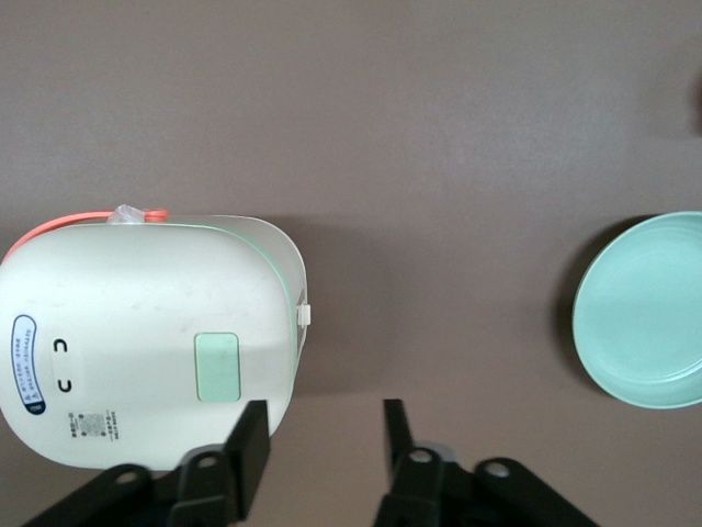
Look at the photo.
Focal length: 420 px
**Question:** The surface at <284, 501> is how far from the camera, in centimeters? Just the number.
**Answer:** 47.2

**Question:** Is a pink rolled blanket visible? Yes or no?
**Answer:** No

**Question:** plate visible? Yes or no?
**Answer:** Yes

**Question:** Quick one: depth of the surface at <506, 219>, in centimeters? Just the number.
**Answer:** 41.4

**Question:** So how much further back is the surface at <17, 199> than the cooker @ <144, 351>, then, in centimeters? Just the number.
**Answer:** 16.6

